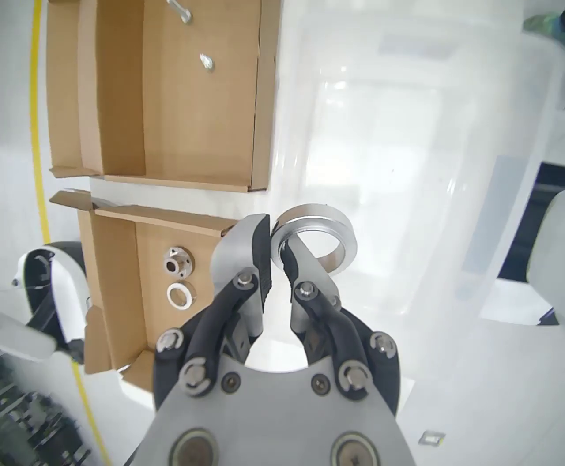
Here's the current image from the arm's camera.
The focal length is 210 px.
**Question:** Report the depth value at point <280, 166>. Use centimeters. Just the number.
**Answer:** 27.6

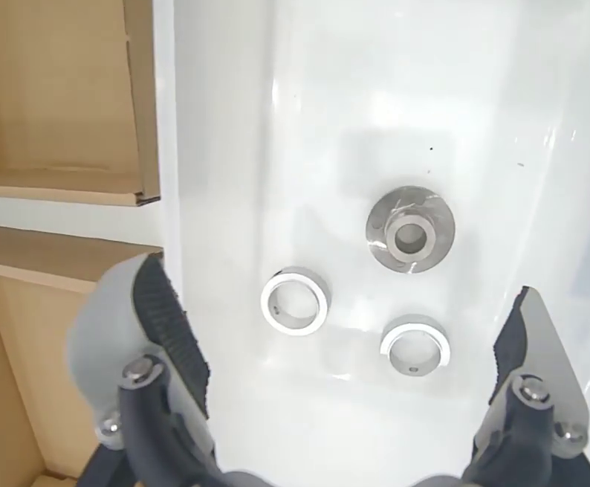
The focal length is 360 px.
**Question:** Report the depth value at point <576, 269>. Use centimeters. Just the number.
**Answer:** 20.3

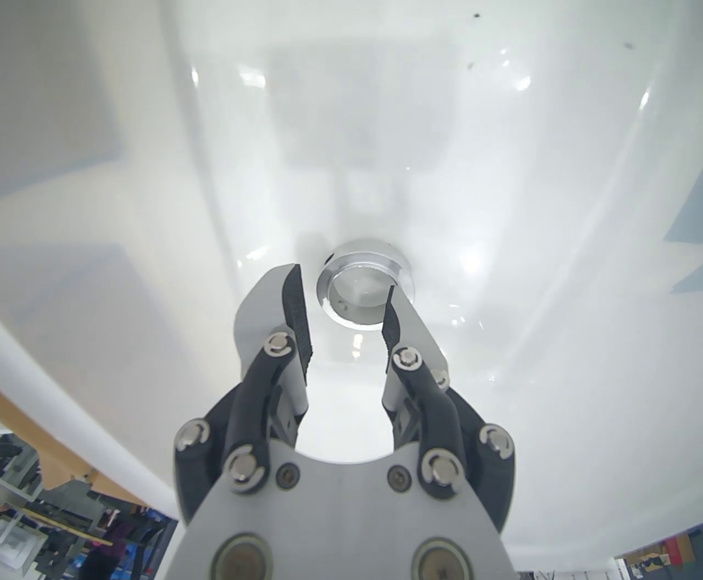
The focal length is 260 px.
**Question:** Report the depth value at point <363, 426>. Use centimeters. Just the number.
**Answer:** 23.7

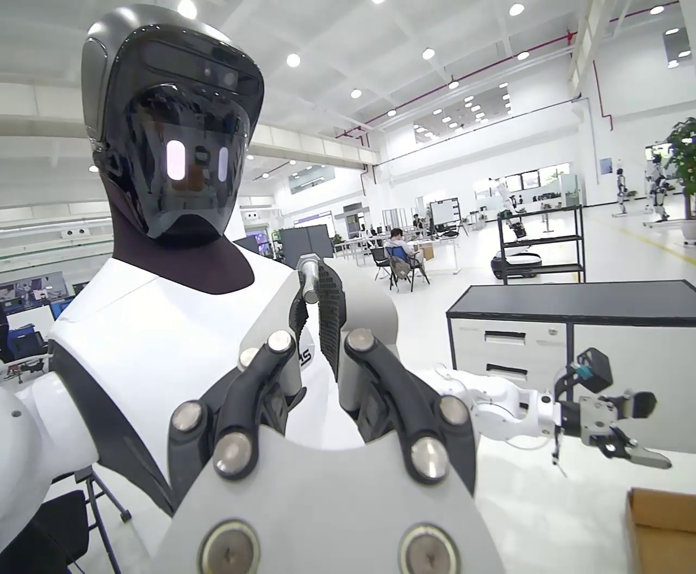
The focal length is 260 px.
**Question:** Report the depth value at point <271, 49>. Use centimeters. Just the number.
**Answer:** 370.1

